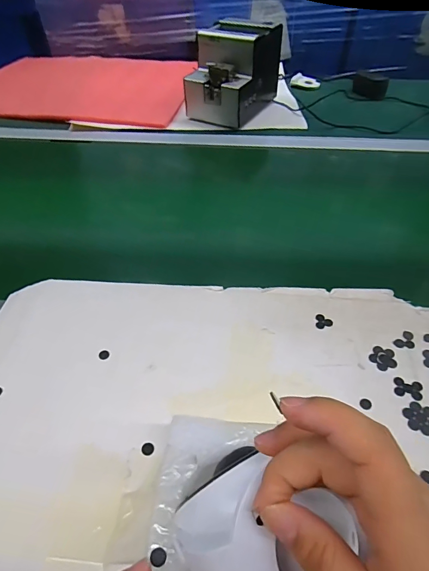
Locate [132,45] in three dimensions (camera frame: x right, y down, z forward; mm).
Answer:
(-229, -671, 1024)

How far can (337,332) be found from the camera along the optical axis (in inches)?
15.37

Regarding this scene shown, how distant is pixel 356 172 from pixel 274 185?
0.255m

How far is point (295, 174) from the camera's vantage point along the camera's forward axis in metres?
1.189

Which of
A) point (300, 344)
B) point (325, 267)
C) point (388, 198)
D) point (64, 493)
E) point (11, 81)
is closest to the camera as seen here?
point (64, 493)

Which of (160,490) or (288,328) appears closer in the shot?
(160,490)

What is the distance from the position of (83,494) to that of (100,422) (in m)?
0.058

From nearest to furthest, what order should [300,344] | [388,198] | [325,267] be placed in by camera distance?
1. [300,344]
2. [388,198]
3. [325,267]

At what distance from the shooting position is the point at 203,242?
4.427 ft

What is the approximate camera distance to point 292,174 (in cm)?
119.0

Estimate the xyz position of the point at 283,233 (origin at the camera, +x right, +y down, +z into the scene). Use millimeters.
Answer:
(243, -184, 1293)

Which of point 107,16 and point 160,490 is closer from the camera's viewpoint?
point 160,490

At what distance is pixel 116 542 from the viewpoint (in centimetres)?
26.3

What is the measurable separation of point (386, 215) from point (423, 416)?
3.302 feet

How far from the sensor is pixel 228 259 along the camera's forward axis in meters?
1.358

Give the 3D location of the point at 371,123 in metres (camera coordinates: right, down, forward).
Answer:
(0.311, -0.322, 0.728)

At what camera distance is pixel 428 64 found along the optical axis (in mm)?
992

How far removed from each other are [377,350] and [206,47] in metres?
0.636

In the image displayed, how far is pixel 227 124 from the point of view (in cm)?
72.5

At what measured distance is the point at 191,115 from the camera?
0.752 meters

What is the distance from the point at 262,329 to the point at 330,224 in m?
0.942

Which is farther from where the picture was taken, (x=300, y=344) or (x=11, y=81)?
(x=11, y=81)

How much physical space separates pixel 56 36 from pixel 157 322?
0.981 meters
